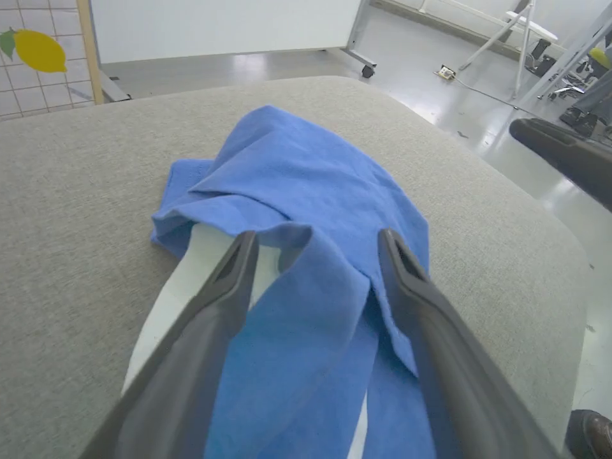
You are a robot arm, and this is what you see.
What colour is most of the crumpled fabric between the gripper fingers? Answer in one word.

Blue

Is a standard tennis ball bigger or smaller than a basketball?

A tennis ball is smaller than a basketball.

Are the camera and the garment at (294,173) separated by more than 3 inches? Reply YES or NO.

YES.

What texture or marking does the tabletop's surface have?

Fine speckles

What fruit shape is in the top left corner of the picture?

A lemon

